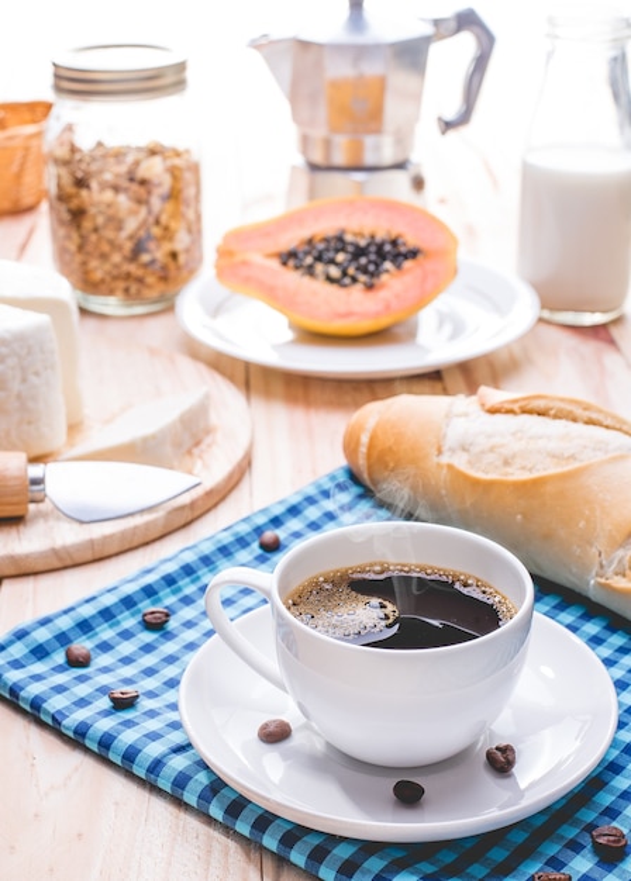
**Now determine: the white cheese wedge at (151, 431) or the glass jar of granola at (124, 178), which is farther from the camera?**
That would be the glass jar of granola.

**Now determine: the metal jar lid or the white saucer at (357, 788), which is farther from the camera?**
That would be the metal jar lid.

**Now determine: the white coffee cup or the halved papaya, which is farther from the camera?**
That would be the halved papaya.

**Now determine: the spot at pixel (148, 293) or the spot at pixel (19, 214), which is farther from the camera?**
That would be the spot at pixel (19, 214).

